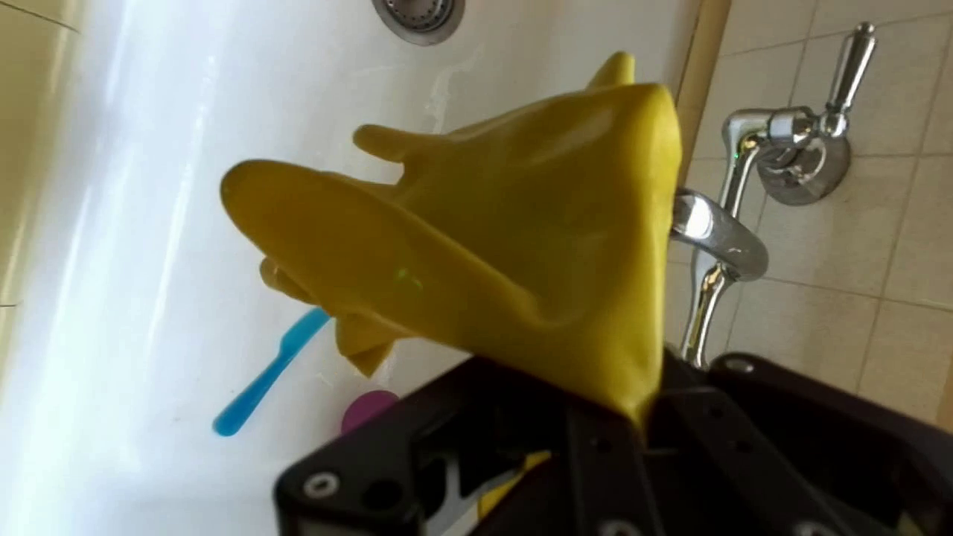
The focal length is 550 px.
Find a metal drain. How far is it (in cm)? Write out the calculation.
Location: (408, 24)
Edges: (384, 22), (459, 22)
Span in pixels = 459 − 384 = 75 px
Actual span ≈ 8.6 cm
Depth = focal length × actual span ÷ span in pixels = 550 × 8.6 ÷ 75 = 63.1 cm
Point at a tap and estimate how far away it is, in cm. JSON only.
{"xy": [785, 140], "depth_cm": 39.7}
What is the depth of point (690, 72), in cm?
59.2
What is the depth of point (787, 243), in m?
0.480
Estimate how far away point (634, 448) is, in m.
0.088
